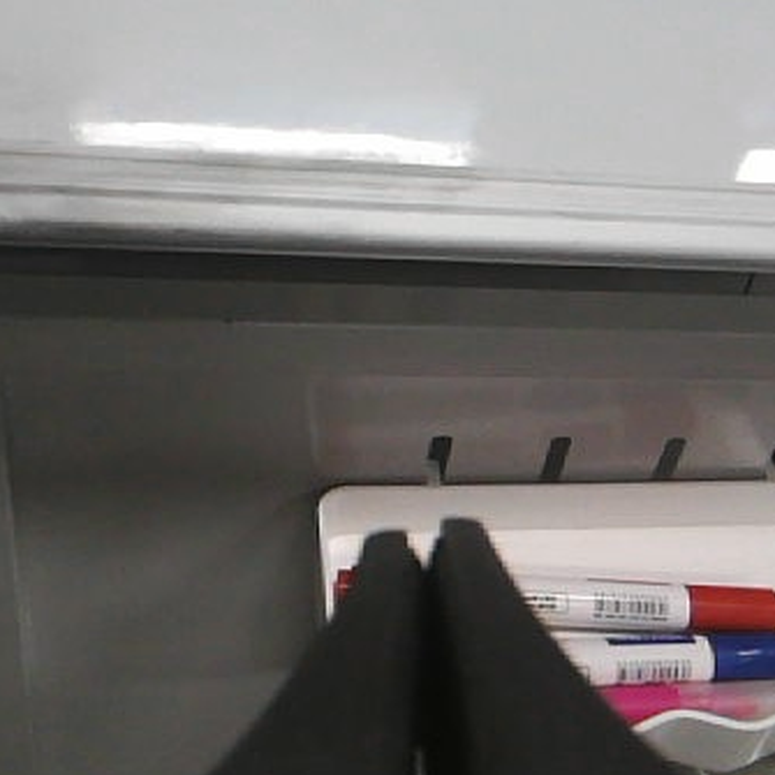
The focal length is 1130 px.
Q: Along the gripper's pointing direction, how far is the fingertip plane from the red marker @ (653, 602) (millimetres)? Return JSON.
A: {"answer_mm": 213}
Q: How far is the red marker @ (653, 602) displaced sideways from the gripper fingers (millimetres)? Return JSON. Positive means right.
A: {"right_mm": 75}
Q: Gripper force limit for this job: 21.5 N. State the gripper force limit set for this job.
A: The gripper force limit is 21.5 N.
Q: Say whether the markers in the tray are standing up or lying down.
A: Lying down
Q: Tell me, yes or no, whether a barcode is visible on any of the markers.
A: Yes, there are barcodes printed on the markers.
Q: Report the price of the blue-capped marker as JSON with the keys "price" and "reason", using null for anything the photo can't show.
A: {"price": null, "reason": "The price can't be told from the photo."}
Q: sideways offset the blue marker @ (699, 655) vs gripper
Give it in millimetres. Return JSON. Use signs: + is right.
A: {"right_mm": 87}
